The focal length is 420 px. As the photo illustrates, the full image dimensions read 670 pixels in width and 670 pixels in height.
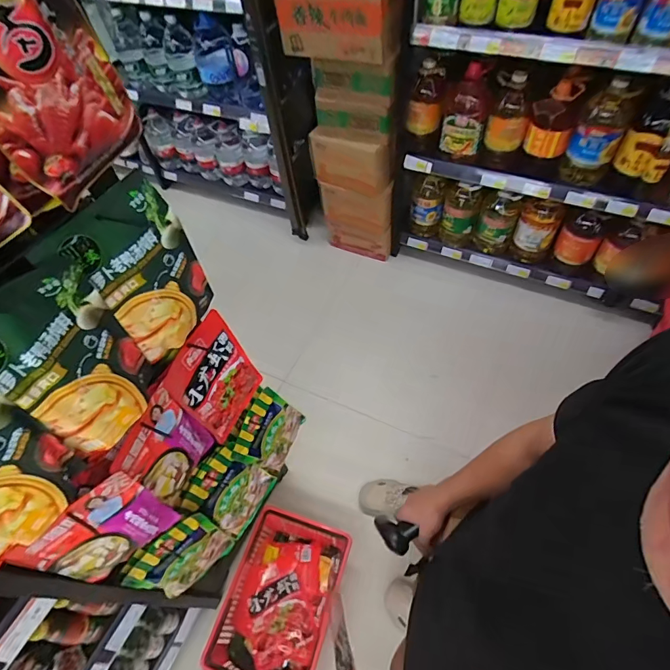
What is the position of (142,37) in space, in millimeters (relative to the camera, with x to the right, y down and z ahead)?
(-807, -1244, 1752)

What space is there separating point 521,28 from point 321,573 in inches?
64.52

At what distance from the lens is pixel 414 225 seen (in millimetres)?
1896

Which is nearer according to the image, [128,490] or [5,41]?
[5,41]

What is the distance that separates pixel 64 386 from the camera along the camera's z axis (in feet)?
1.707

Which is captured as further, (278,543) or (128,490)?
(278,543)

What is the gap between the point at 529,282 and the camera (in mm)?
1719

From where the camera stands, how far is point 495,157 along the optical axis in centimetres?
144.9

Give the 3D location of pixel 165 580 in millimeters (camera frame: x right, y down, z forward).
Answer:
(-370, 535, 904)

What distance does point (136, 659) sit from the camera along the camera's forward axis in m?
1.051

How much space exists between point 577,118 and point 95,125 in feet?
4.533

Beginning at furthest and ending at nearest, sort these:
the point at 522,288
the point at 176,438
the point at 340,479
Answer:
the point at 522,288, the point at 340,479, the point at 176,438

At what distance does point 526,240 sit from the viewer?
64.49 inches

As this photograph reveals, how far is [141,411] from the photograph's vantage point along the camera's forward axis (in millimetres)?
619

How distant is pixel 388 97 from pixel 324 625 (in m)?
1.655

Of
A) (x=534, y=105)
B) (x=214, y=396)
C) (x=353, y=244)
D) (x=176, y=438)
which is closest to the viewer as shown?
(x=176, y=438)

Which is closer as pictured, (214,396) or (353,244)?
(214,396)

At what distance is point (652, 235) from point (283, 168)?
142.3 centimetres

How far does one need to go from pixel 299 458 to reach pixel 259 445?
0.526 meters

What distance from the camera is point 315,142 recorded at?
1662mm

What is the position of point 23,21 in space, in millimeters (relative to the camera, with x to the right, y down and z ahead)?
(-247, -248, 332)

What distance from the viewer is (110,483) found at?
0.623 m

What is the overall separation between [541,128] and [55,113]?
1.376 meters
